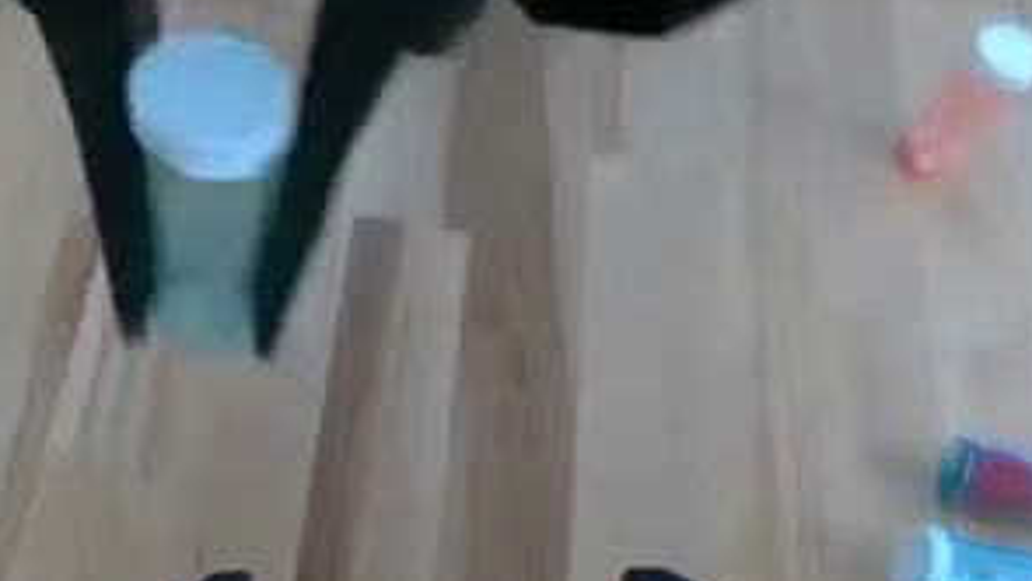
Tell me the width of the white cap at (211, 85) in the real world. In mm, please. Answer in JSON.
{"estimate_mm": 27}

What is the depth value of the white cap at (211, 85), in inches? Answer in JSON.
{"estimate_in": 7.0}

